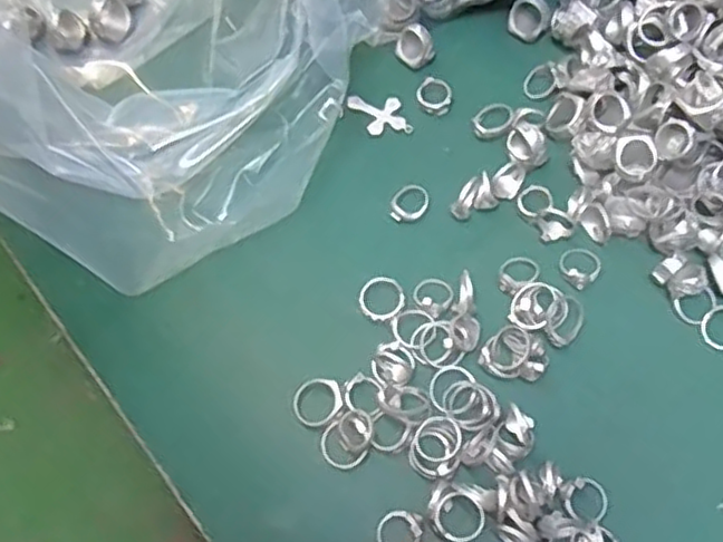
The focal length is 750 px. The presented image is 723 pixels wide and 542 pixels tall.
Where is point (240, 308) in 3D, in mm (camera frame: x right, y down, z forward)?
(-66, 21, 415)

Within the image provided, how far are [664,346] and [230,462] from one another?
23.7 centimetres

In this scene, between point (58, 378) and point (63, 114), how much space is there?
0.841 meters

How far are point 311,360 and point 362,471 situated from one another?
65mm

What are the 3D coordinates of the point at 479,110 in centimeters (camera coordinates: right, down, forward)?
(7.3, -9.9, 46.1)

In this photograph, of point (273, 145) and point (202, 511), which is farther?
point (273, 145)

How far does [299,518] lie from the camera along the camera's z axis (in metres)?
0.377

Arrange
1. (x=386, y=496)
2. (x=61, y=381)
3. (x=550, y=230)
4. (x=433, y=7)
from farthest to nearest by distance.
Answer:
1. (x=61, y=381)
2. (x=433, y=7)
3. (x=550, y=230)
4. (x=386, y=496)

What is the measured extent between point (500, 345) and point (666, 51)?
0.195m

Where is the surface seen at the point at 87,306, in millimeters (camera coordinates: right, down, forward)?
(-150, 19, 419)

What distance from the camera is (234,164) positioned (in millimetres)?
450

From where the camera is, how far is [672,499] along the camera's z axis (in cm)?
36.2

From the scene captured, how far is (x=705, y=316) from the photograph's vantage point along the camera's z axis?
0.392m

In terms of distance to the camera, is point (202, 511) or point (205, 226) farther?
point (205, 226)

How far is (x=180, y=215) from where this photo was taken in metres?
0.449

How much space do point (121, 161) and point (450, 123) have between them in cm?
19.7

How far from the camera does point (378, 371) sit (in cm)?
39.3

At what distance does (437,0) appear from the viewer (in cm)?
47.1

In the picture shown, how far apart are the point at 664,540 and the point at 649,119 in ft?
0.721

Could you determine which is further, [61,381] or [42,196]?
[61,381]

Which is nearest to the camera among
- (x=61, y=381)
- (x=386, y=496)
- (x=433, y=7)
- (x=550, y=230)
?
(x=386, y=496)

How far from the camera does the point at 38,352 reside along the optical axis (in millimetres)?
1184

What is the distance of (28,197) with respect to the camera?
429 mm
